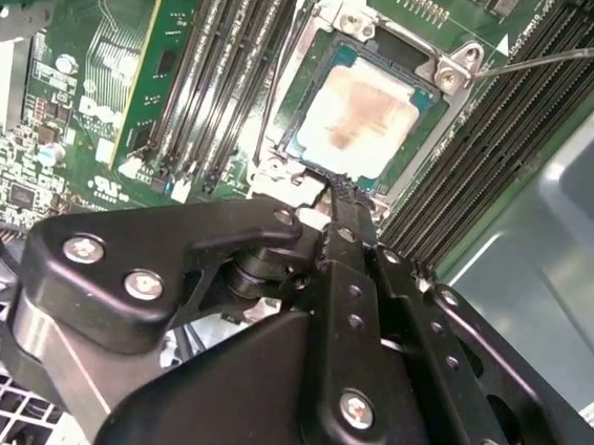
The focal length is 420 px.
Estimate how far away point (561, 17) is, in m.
0.159
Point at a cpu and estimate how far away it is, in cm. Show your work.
Pixel: (362, 112)
Edge pixels: (325, 172), (389, 67)
Span in pixels = √((389 − 325)² + (172 − 67)²) = 123 px
True span ≈ 5.3 cm
Depth = focal length × true span ÷ span in pixels = 420 × 5.3 ÷ 123 = 18.1 cm
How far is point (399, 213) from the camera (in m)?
0.212
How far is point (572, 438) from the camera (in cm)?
8.4
